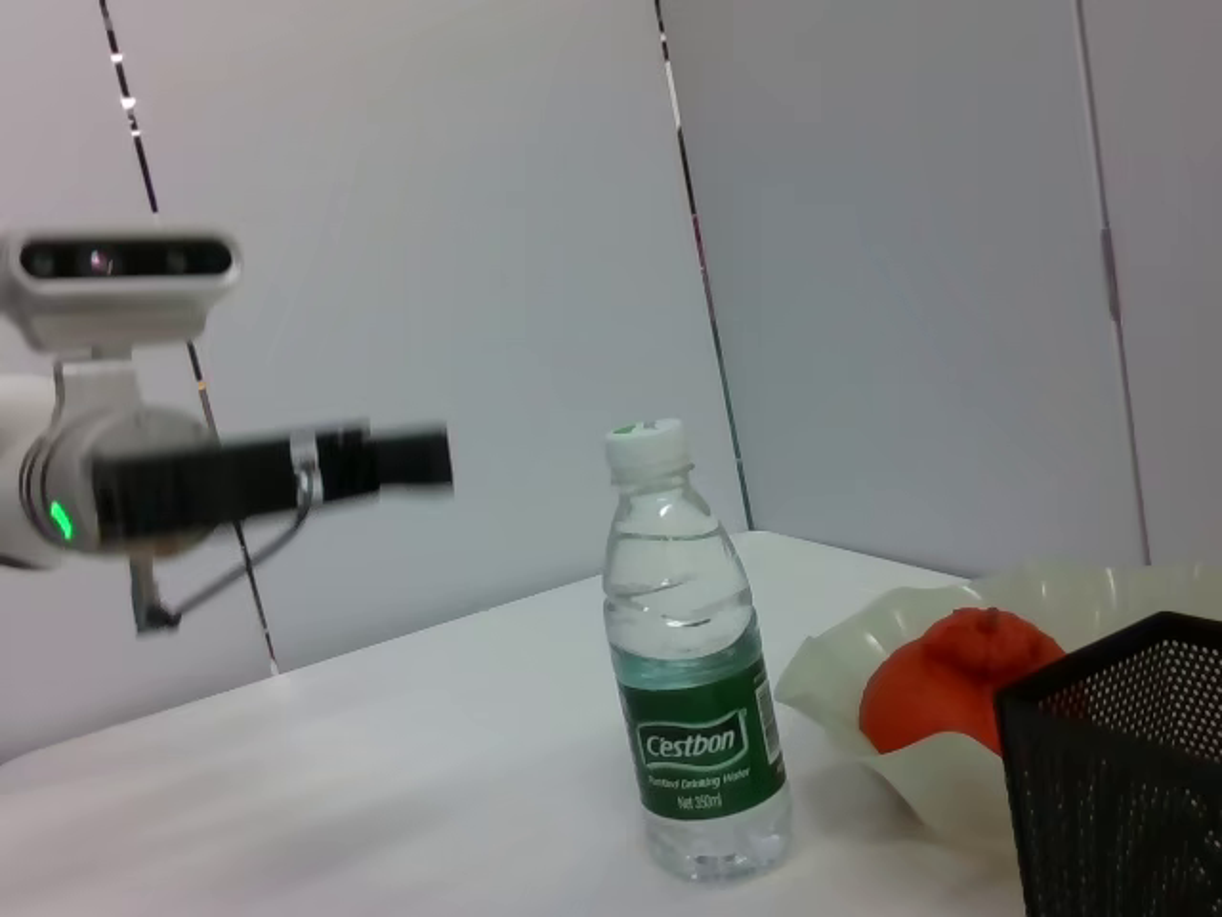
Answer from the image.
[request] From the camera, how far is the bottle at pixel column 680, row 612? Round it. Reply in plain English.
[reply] The bottle at pixel column 680, row 612 sits 43 centimeters from the camera.
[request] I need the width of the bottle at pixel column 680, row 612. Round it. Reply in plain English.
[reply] Width-wise, the bottle at pixel column 680, row 612 comes in at 6 centimeters.
